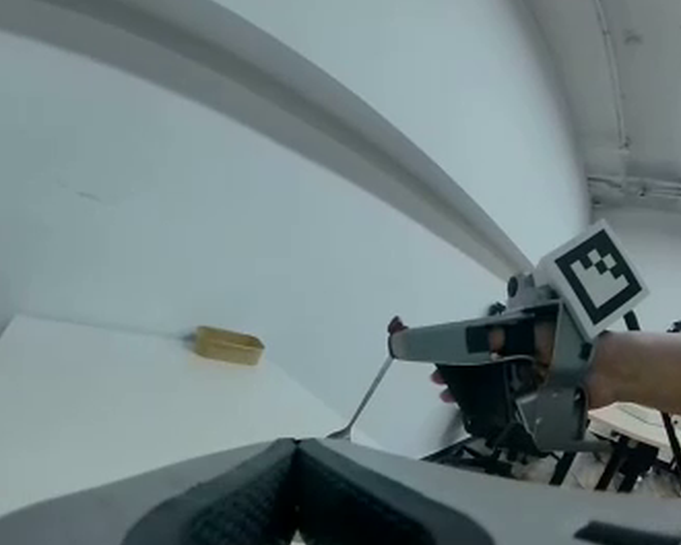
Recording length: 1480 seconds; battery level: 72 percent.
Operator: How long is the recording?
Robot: The recording is 1480 seconds long.
Operator: How far back from the lens is the spot at x=430, y=104? (Unit: inches)
Robot: 40.7
Operator: Which has the larger distance to the camera, the white wall at x=230, y=248 or the spot at x=60, y=283?
Robot: white wall at x=230, y=248
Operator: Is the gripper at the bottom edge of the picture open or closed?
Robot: It looks closed, with its two dark fingertips meeting.
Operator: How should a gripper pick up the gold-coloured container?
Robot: Gently, by its opposite sides.
Operator: So how far away from us is the spot at x=469, y=21 in this picture? (Unit: inches)
Robot: 46.6
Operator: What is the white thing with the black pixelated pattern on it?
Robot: A fiducial marker.
Operator: Compare the depth of the spot at x=552, y=174 and the spot at x=122, y=411; which is closer to the camera?
Robot: spot at x=122, y=411
